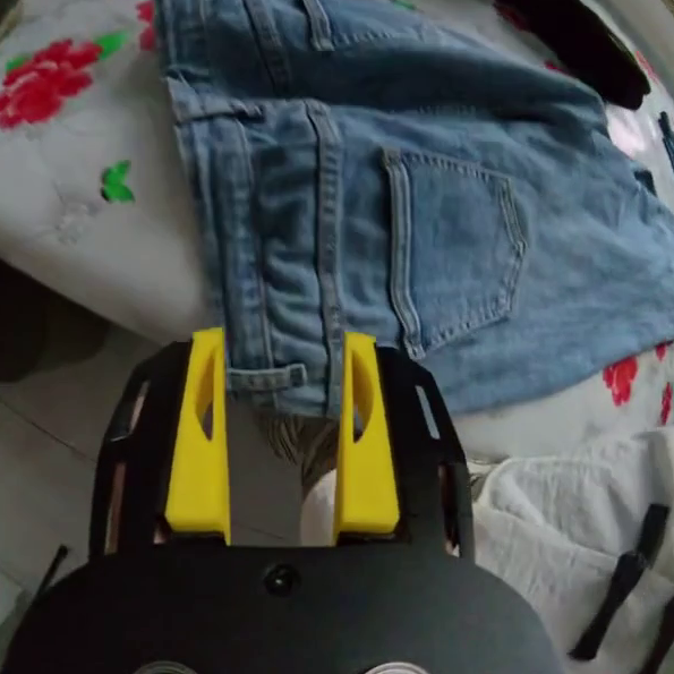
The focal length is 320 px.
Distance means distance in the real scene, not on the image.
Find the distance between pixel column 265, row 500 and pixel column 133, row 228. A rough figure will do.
105 cm
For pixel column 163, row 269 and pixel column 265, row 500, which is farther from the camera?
pixel column 265, row 500
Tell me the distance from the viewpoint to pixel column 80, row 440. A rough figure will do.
87 cm
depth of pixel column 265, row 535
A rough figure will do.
102 cm
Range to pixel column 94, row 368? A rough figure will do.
88 cm
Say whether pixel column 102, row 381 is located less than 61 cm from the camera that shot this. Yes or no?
no
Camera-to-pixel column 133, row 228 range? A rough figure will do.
19 cm
